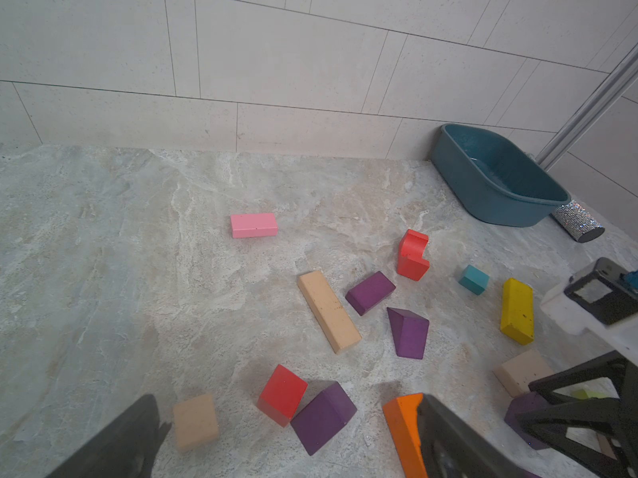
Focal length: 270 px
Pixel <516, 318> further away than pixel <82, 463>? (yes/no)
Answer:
Yes
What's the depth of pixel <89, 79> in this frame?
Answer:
357 mm
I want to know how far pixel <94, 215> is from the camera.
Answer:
310 mm
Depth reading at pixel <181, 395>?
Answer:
212 mm
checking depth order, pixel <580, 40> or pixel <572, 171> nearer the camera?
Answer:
Pixel <580, 40>
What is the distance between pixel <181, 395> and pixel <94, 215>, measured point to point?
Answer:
245 mm
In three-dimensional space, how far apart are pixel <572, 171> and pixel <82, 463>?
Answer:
983 mm
